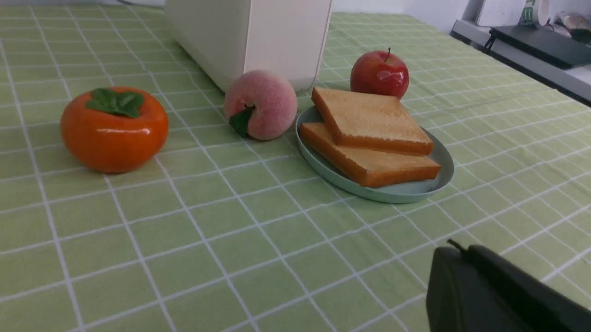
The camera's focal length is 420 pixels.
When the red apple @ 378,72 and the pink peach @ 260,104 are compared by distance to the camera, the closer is the pink peach.
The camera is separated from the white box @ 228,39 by 44.9 centimeters.
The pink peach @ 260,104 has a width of 7.5 centimeters.
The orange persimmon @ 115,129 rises 5.7 centimeters from the work surface.
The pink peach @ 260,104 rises 6.8 centimeters from the work surface.
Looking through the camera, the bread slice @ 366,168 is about 38.3 centimeters away.
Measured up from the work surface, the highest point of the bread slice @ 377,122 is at 4.3 centimeters.
